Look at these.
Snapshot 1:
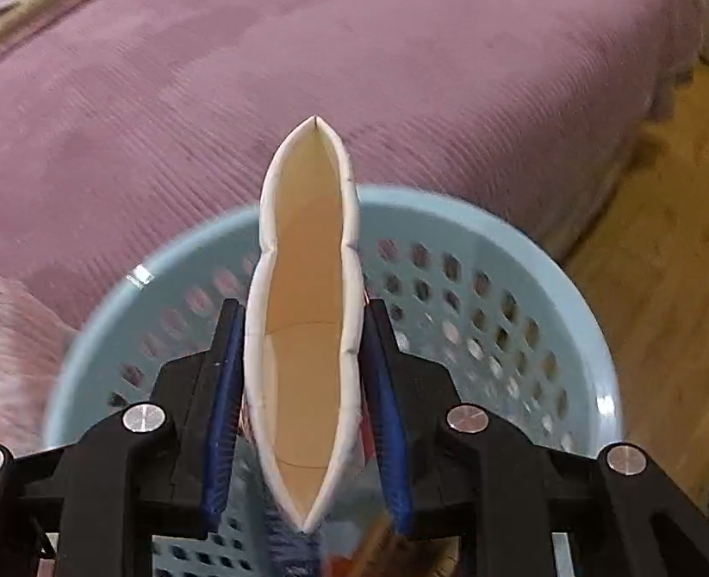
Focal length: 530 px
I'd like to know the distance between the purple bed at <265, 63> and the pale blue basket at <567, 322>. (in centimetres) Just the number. 68
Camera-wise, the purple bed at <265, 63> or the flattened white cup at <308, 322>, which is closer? flattened white cup
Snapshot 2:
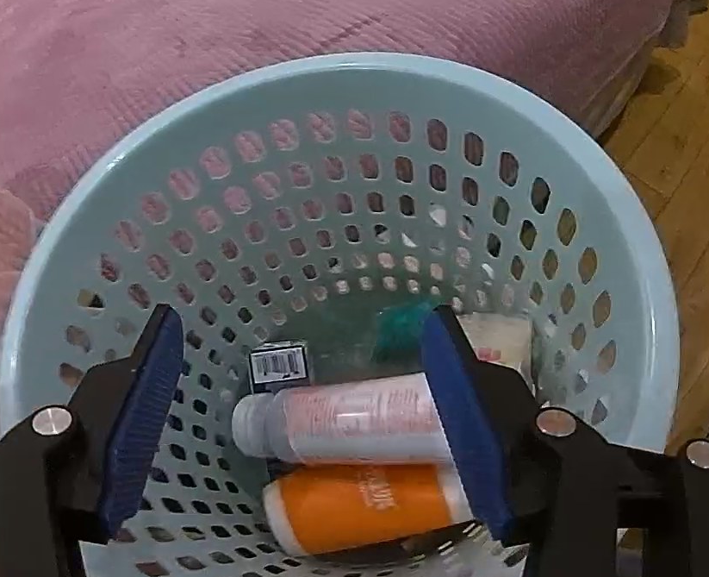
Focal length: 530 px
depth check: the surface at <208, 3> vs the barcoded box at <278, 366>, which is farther surface at <208, 3>
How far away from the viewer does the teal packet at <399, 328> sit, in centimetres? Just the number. 37
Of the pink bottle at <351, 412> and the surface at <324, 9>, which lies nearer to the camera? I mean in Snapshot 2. pink bottle at <351, 412>
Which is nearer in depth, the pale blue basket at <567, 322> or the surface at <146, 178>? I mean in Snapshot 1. pale blue basket at <567, 322>
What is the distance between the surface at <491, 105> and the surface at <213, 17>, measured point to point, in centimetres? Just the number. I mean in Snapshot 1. 63
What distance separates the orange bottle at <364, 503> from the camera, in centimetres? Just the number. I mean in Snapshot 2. 28
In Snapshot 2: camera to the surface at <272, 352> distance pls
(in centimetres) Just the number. 34
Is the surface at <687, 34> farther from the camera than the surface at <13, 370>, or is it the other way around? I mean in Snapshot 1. surface at <687, 34>
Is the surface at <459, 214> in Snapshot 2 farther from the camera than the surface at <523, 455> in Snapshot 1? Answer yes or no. yes
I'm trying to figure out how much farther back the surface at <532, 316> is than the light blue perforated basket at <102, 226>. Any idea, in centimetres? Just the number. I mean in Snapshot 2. 4
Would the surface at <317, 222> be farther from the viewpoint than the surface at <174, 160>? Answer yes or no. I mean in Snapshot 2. yes
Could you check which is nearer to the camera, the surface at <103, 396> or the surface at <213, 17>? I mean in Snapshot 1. surface at <103, 396>
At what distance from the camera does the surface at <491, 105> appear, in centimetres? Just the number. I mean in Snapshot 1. 59
